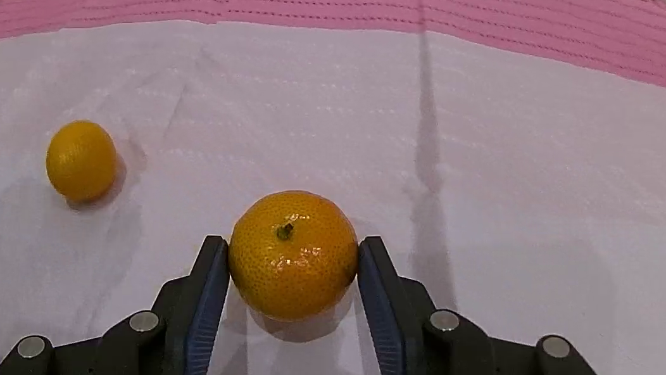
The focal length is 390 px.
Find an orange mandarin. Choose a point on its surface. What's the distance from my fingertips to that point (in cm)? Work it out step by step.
Where the fingertips would meet: pixel (295, 254), depth ≈ 12.9 cm
Orange mandarin: pixel (294, 263), depth ≈ 10.0 cm
Ahead = object depth - fingertip depth = 10.0 - 12.9 = -2.9 cm
Right of the fingertips ≈ -0.1 cm
Down from the fingertips ≈ -0.6 cm
Total distance = sqrt(ahead^2 + right^2 + down^2) = sqrt((-2.9)^2 + (-0.1)^2 + (-0.6)^2) = 3.0 cm
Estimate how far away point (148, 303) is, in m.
0.139
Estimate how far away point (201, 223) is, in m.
0.162
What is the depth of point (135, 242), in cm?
15.7
